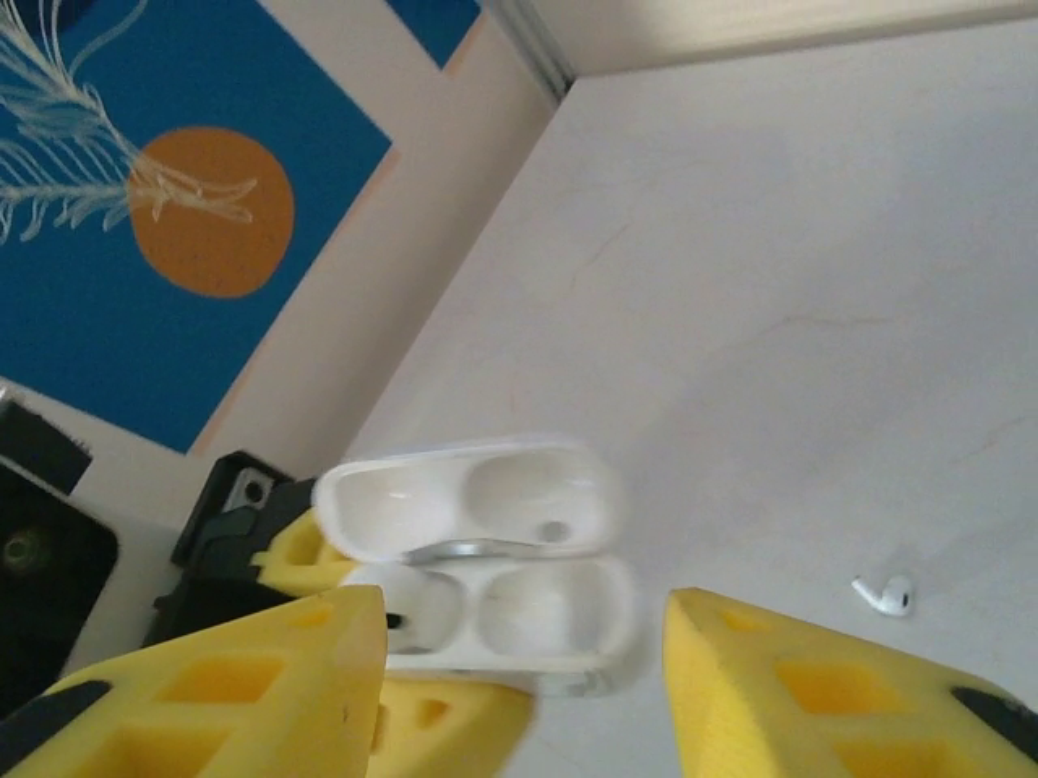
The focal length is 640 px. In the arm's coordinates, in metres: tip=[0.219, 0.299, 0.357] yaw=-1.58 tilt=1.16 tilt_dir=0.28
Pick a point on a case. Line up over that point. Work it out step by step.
Case: at (552, 613)
Spot straight below the gripper: (576, 639)
Offset right in the picture: about -0.004 m
Offset up in the picture: about 0.004 m
Picture right, in the arm's axes = (cos(yaw), sin(yaw)) = (cos(-1.58), sin(-1.58)) = (-0.009, -1.000)
Picture up, in the arm's axes = (-sin(yaw), cos(yaw)) = (1.000, -0.009)
Move = offset right * picture right + offset up * picture up = -0.004 * (-0.009, -1.000) + 0.004 * (1.000, -0.009) = (0.004, 0.004) m
Target = tip + move = (0.219, 0.299) + (0.004, 0.004) = (0.223, 0.303) m
Length of the move = sqrt(0.004^2 + 0.004^2) = 0.006 m
Lined up already (within 0.02 m)? 0.006 < 0.02, so yes
